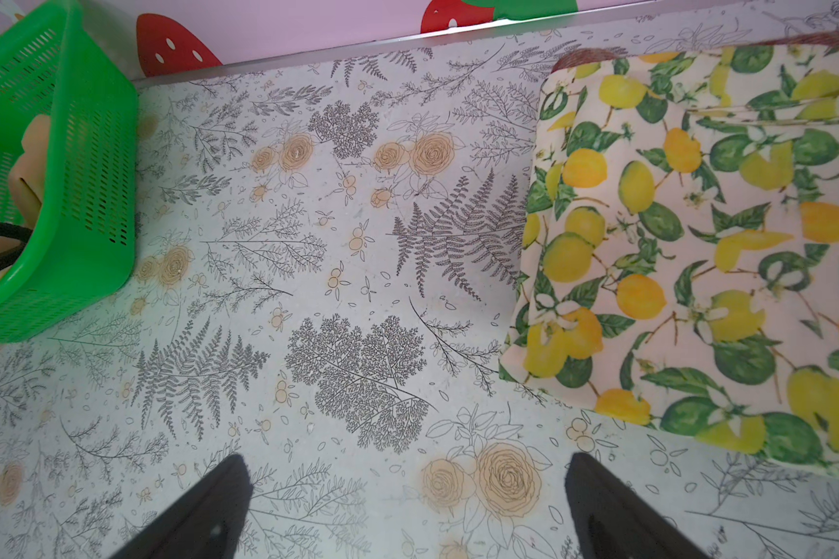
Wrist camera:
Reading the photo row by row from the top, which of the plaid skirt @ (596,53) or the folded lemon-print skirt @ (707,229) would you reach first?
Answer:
The plaid skirt.
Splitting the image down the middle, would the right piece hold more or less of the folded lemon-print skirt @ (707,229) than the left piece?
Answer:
More.
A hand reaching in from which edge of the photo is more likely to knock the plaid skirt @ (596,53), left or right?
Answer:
Right.
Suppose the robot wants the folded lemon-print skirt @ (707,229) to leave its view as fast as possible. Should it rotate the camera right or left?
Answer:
Left.
